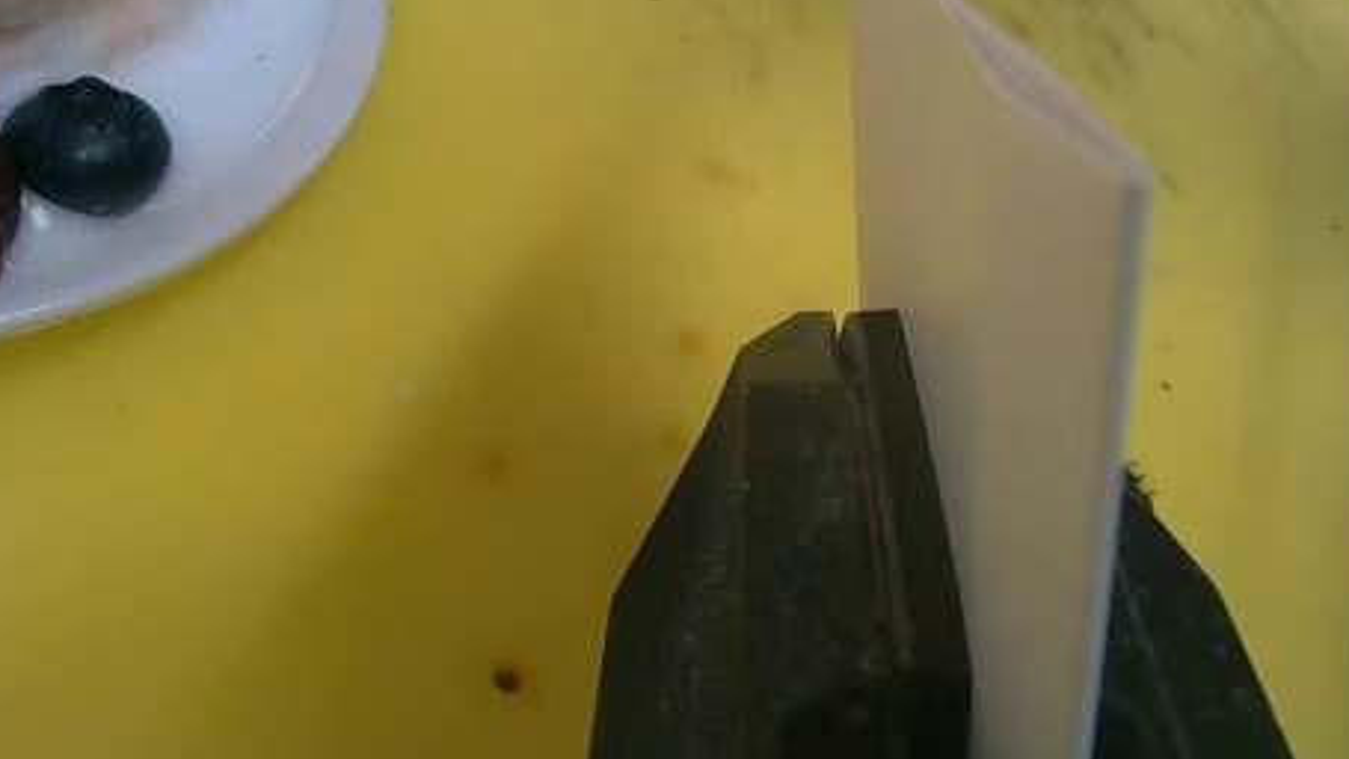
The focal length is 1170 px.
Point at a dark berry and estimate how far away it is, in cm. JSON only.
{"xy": [93, 149], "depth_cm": 10.7}
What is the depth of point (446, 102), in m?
0.16
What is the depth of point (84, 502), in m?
0.11
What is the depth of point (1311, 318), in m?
0.23
